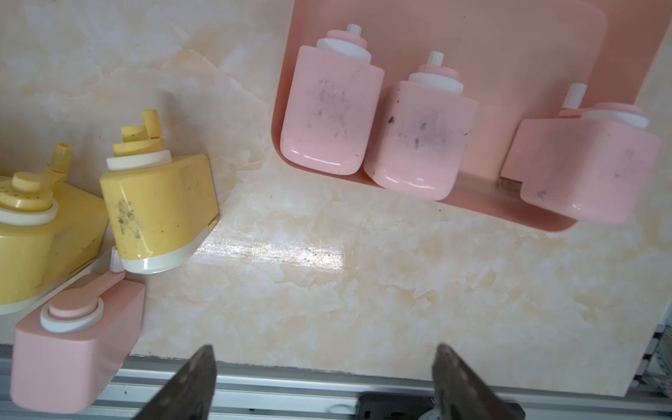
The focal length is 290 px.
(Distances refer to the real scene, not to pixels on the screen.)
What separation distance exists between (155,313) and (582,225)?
436 mm

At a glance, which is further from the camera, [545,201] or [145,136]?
[545,201]

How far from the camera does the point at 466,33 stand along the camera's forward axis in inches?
9.47

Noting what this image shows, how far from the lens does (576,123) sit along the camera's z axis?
0.211 meters

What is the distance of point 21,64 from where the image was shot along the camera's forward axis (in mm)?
211

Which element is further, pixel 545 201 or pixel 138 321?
pixel 138 321

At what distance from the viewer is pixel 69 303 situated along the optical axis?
0.667ft

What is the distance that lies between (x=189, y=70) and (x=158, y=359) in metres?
0.265

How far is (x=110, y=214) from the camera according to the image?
0.561 feet

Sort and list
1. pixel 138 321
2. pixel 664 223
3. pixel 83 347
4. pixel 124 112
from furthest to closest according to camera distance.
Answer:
pixel 664 223 > pixel 138 321 > pixel 124 112 > pixel 83 347

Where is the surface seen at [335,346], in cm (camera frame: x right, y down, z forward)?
(-0.2, 13.5, 31.1)

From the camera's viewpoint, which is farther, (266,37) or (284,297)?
(284,297)

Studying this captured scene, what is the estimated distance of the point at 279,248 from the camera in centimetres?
27.4

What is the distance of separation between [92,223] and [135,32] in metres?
0.145

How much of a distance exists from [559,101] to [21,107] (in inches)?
17.97

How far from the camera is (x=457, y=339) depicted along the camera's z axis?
0.326 m

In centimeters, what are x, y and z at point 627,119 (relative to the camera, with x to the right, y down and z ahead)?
(19.5, -5.6, 20.0)

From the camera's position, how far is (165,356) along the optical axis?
0.291 meters

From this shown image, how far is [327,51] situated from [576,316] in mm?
377

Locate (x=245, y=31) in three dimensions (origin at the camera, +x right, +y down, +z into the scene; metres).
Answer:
(-0.072, -0.133, 0.223)

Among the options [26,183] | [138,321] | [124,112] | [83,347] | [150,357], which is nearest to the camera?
[26,183]

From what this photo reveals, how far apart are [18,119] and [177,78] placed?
13.2 cm

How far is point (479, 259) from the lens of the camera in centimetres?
30.2
